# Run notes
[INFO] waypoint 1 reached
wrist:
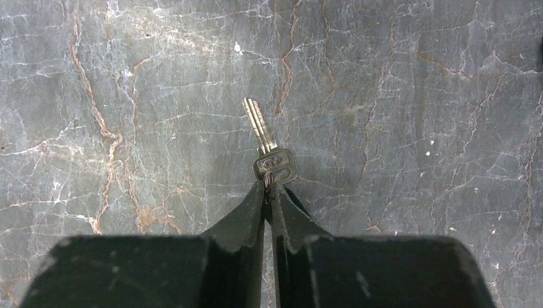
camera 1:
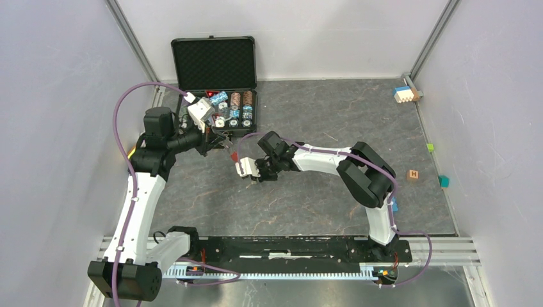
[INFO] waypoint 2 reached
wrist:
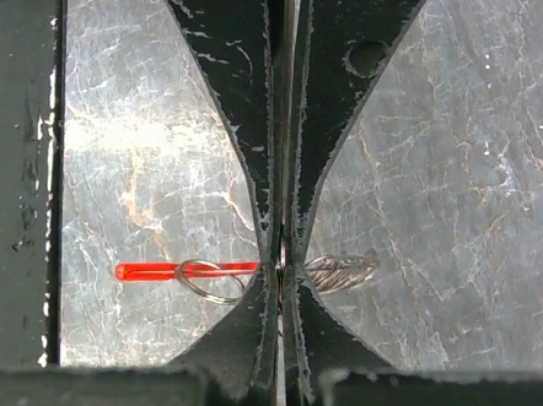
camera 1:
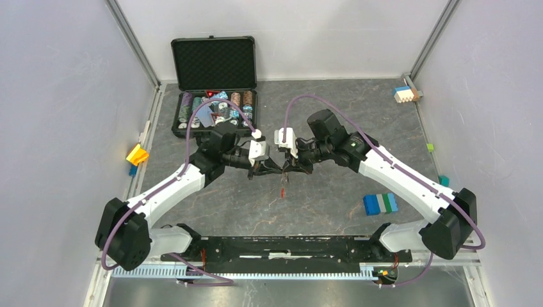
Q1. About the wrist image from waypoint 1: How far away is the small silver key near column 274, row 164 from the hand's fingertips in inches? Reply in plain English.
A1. Distance from the claw tips to the small silver key near column 274, row 164 is estimated at 0.6 in.

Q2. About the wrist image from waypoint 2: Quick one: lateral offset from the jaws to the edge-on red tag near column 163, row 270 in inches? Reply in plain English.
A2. Measured sideways from the fingers, the position of the edge-on red tag near column 163, row 270 is 3.1 in to the left.

